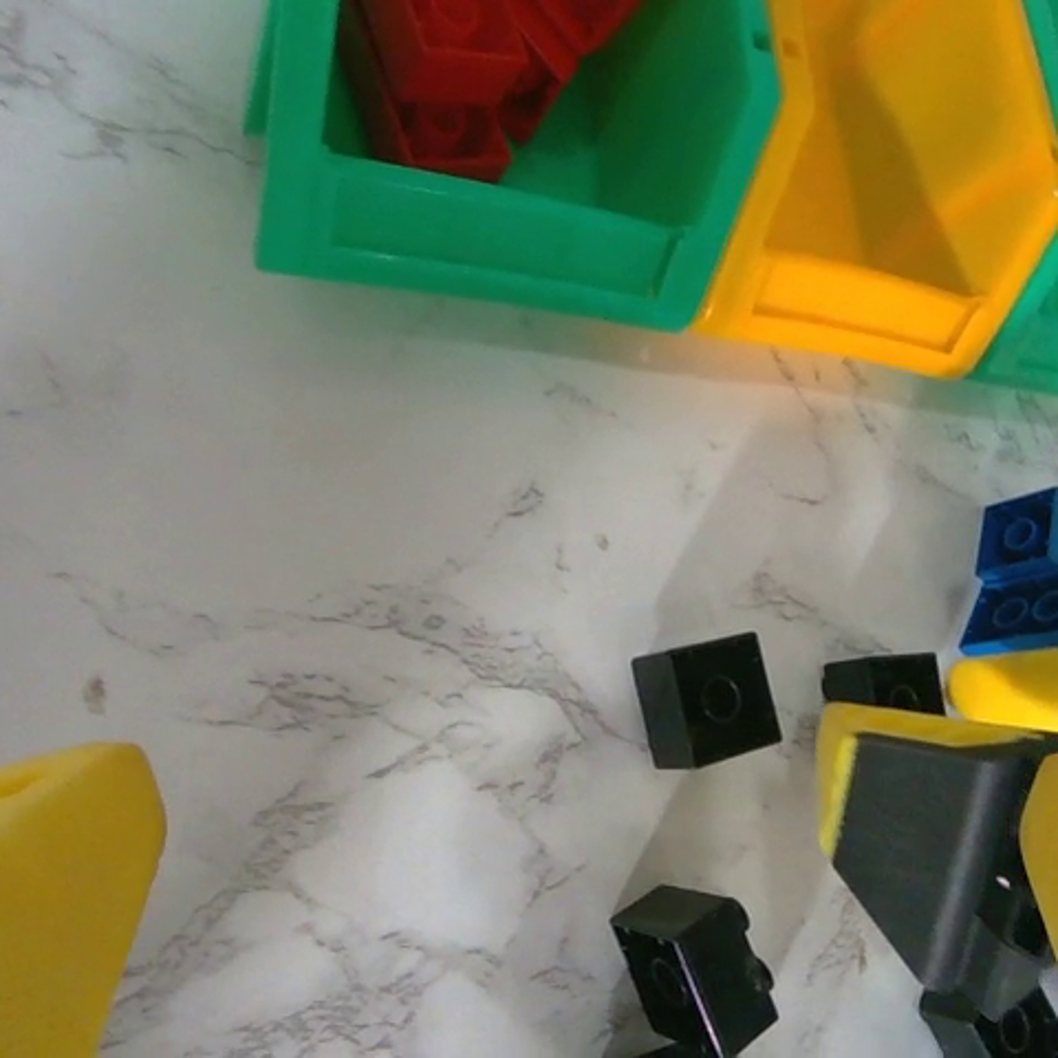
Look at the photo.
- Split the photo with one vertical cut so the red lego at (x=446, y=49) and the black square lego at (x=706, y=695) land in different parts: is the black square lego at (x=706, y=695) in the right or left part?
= right
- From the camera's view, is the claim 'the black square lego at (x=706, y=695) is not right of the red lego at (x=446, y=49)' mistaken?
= yes
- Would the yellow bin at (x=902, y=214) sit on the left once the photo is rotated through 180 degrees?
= yes
